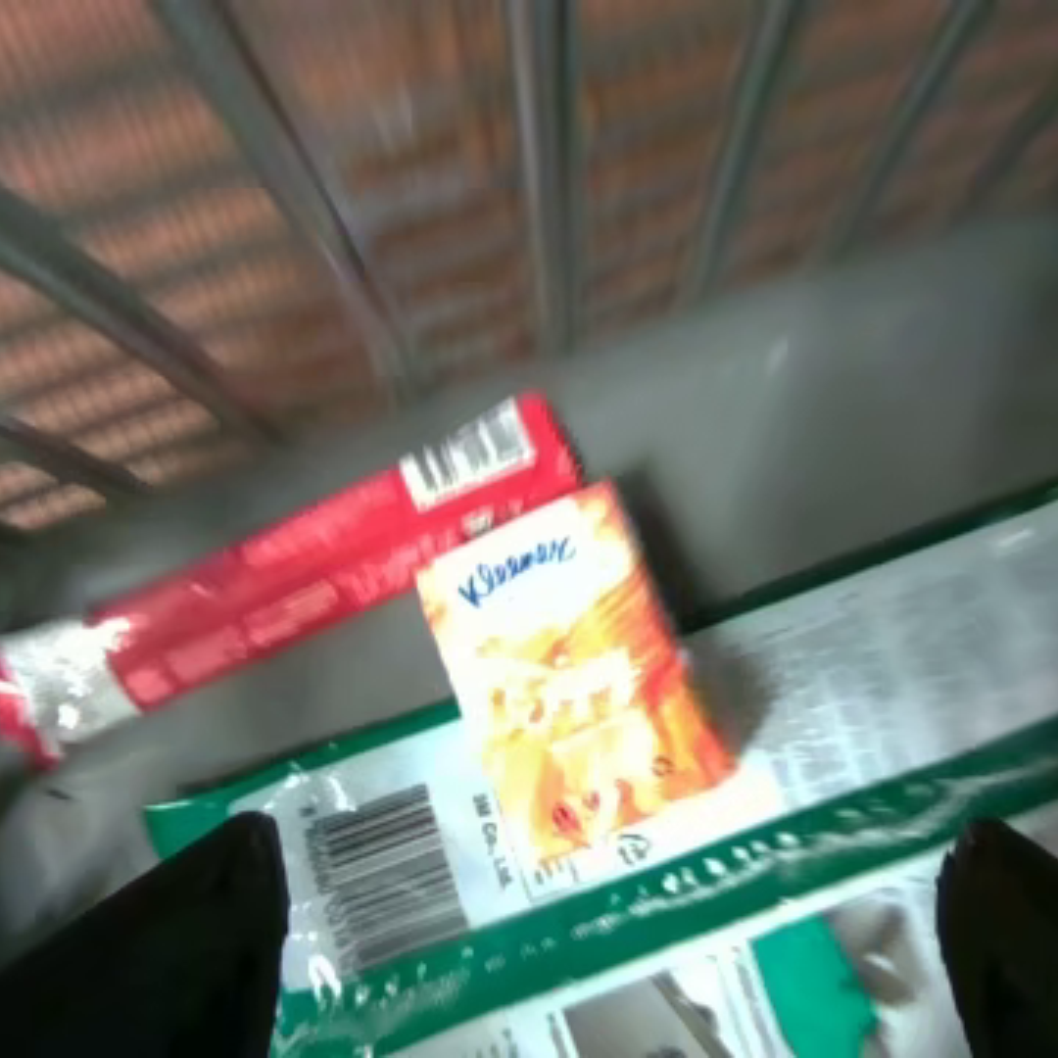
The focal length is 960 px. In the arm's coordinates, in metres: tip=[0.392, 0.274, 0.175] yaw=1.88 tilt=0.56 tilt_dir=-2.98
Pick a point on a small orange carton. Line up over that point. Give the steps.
Small orange carton: at (562, 674)
Where the gripper would land: (557, 739)
Gap right in the image ≈ 0.001 m
Gap up in the image ≈ 0.014 m
Image right, in the arm's axes = (cos(yaw), sin(yaw)) = (cos(1.88), sin(1.88)) = (-0.304, 0.953)
Image up, in the arm's axes = (-sin(yaw), cos(yaw)) = (-0.953, -0.304)
Move = gap right × image right + gap up × image up = 0.001 × (-0.304, 0.953) + 0.014 × (-0.953, -0.304) = (-0.014, -0.003) m
Goal = tip + move = (0.392, 0.274) + (-0.014, -0.003) = (0.378, 0.271) m
Distance to move = √((-0.014)² + (-0.003)²) = 0.014 m
Lined up before moving (within 0.02 m)? 0.014 < 0.02, so yes
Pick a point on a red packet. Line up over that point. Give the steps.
Red packet: at (248, 574)
Where the gripper would land: (557, 739)
Gap right in the image ≈ -0.074 m
Gap up in the image ≈ 0.036 m
Image right, in the arm's axes = (cos(yaw), sin(yaw)) = (cos(1.88), sin(1.88)) = (-0.304, 0.953)
Image up, in the arm's axes = (-sin(yaw), cos(yaw)) = (-0.953, -0.304)
Move = gap right × image right + gap up × image up = -0.074 × (-0.304, 0.953) + 0.036 × (-0.953, -0.304) = (-0.012, -0.081) m
Goal = tip + move = (0.392, 0.274) + (-0.012, -0.081) = (0.380, 0.193) m
Distance to move = √((-0.012)² + (-0.081)²) = 0.082 m
Lined up before moving (within 0.02 m)? 0.082 ≥ 0.02, so no
